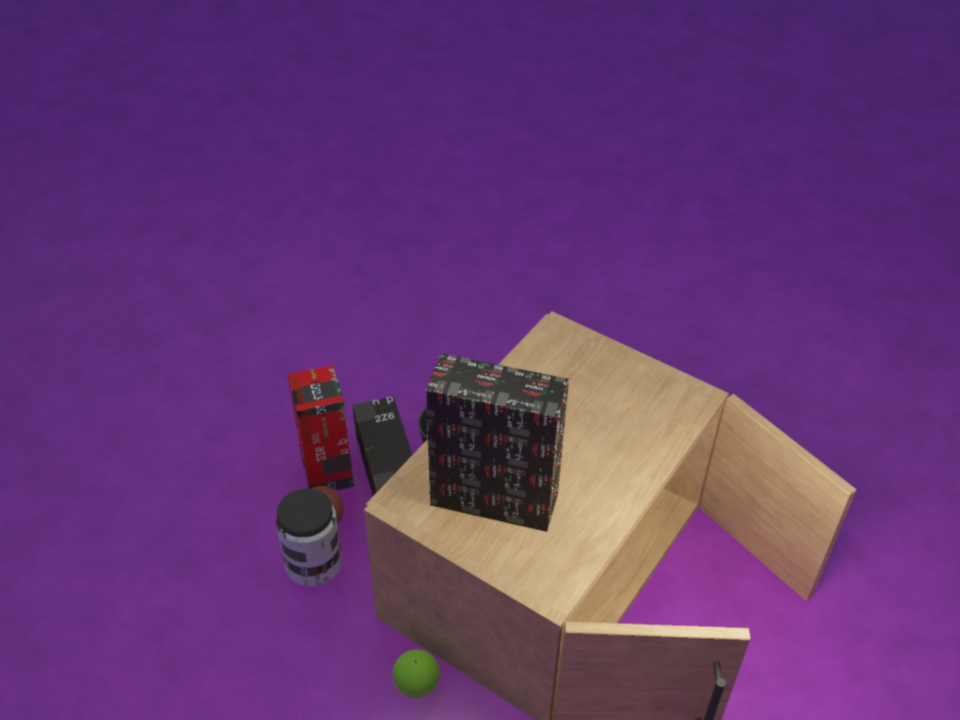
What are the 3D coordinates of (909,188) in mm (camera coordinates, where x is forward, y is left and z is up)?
(2246, -876, 350)

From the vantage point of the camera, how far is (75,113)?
2410 mm

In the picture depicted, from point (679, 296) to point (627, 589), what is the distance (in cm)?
65.2

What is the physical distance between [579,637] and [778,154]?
140.7 centimetres

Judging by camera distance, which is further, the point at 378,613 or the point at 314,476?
the point at 314,476

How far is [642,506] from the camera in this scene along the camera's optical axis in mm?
1369

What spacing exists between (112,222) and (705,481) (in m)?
1.253

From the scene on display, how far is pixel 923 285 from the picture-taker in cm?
203.8

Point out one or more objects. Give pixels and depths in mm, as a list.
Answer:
- jar [309,537]: 1493 mm

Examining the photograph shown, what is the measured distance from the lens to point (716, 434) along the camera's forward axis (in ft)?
5.096

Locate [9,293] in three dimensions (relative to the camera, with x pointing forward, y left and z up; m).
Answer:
(2.002, 0.855, 0.121)

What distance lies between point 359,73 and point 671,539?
4.645 feet

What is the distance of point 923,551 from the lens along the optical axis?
5.334 feet

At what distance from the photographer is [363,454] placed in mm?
1698

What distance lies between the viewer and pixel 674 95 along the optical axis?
2481 millimetres

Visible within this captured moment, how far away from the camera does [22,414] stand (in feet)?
5.901

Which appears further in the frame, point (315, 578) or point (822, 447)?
point (822, 447)

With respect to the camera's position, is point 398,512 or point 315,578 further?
point 315,578
